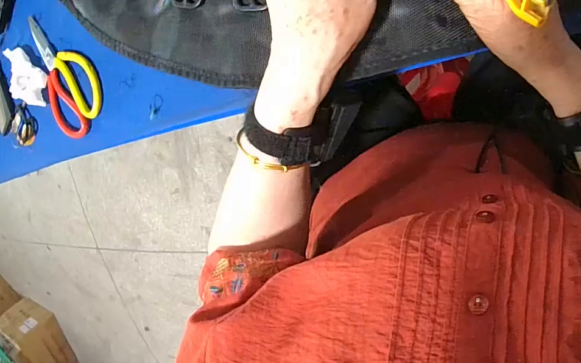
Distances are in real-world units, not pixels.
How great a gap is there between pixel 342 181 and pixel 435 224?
20.7 centimetres

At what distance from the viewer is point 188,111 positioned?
389 mm

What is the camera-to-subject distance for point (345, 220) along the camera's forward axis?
383mm

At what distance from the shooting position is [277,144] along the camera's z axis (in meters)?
0.28

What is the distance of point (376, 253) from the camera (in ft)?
0.75

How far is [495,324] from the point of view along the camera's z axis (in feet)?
0.62

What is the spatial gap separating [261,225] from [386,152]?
0.17 m

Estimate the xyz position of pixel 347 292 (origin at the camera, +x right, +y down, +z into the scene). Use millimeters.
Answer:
(33, 69, 222)

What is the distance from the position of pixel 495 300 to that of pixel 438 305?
36mm

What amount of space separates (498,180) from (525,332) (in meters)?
0.16

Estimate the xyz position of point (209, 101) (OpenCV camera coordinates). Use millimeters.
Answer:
(-84, -80, 372)

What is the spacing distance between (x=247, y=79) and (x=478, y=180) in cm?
23.1

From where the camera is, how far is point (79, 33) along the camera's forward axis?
38.6 centimetres

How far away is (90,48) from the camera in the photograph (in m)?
0.39

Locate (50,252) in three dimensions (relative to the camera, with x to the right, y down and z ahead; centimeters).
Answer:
(-158.6, 51.5, 206.7)

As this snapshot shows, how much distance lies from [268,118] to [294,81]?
37 mm

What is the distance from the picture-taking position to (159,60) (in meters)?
0.36

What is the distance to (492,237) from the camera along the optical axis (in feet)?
0.68
